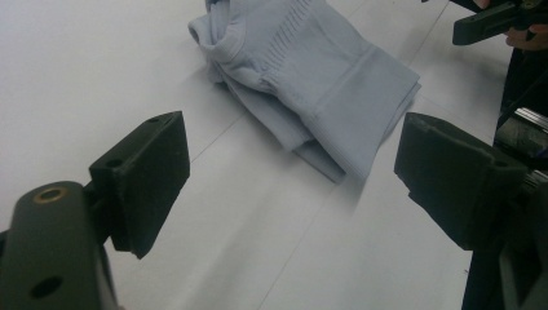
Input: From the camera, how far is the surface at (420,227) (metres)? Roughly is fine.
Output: The camera is 0.21 metres from the surface at (420,227).
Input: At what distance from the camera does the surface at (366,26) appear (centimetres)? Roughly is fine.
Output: Maybe 34 centimetres.
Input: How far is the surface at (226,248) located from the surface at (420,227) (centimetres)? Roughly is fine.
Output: Roughly 14 centimetres in a straight line.
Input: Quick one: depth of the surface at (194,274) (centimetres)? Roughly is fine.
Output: Roughly 16 centimetres from the viewpoint.
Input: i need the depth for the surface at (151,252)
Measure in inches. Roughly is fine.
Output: Its depth is about 6 inches.
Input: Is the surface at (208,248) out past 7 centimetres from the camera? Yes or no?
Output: Yes
